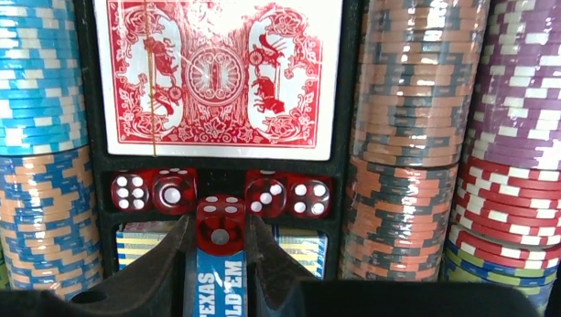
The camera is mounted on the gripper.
The estimated depth of the point at 361,223 from the camera is 15.2 cm.
The estimated depth of the point at 184,44 from the camera is 14.6 cm.
The estimated depth of the point at 199,106 from the camera is 15.3 cm.
The estimated depth of the point at 157,232 from the camera is 16.4 cm.
The estimated depth of the point at 88,24 from the camera is 14.3 cm.
